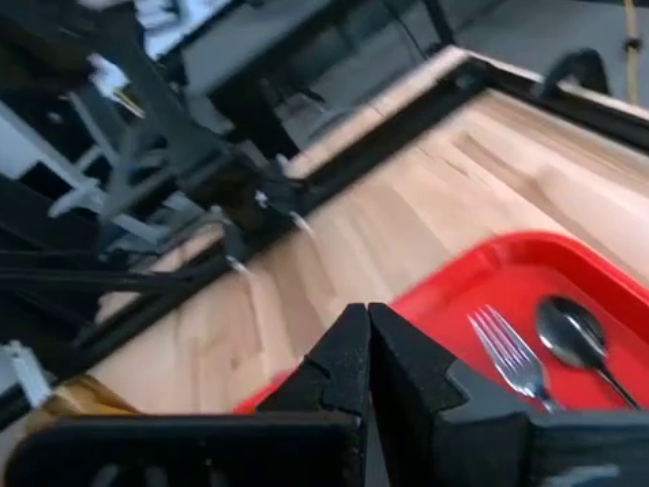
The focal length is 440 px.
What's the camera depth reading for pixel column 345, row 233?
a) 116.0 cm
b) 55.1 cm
b)
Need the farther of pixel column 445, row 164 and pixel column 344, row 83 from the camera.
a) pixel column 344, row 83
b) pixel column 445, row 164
a)
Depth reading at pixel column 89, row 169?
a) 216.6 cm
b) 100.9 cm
a)
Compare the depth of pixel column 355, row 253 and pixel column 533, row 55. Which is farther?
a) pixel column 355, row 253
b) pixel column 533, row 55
b)
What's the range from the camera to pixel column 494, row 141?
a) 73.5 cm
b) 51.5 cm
b)
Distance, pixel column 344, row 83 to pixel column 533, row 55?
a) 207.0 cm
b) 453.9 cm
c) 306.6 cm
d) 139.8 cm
d)
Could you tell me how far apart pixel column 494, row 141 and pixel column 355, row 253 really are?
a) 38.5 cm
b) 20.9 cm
b)
